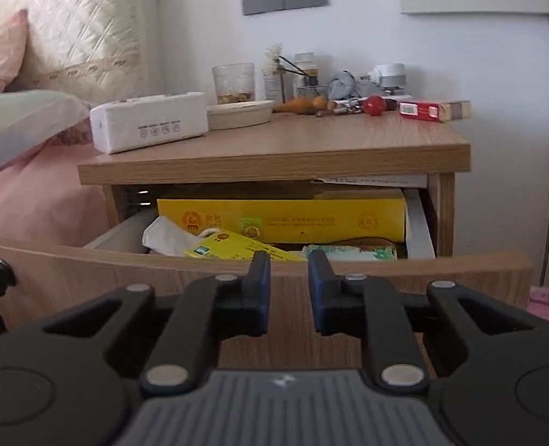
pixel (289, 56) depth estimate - 742 millimetres
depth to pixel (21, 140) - 484 millimetres
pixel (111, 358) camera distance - 67 millimetres
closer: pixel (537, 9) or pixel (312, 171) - Pixel (312, 171)
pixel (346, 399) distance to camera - 56 millimetres
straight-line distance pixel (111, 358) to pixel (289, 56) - 764 millimetres
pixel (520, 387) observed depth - 52 millimetres
